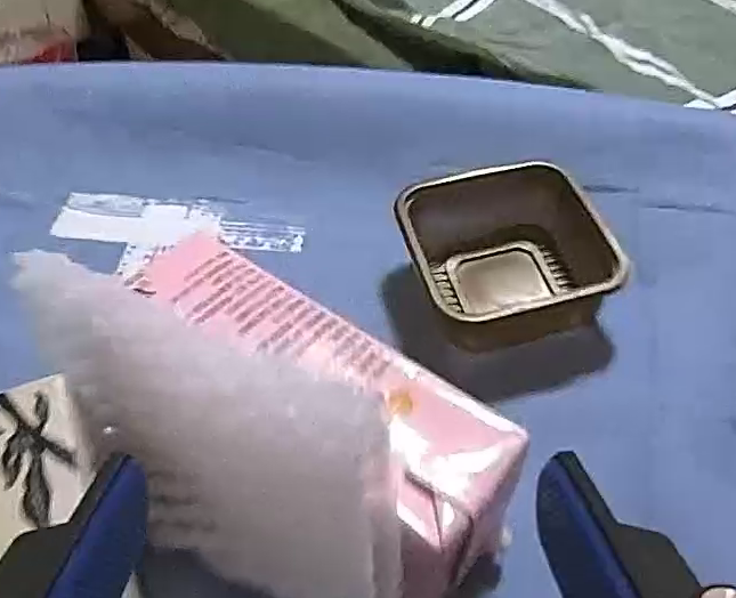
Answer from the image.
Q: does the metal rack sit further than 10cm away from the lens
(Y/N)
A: I don't see the metal rack anywhere in the frame.
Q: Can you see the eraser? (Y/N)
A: N.
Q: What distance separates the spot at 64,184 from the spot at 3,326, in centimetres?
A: Around 9.0cm.
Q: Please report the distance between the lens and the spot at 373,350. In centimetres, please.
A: Around 18.5cm.
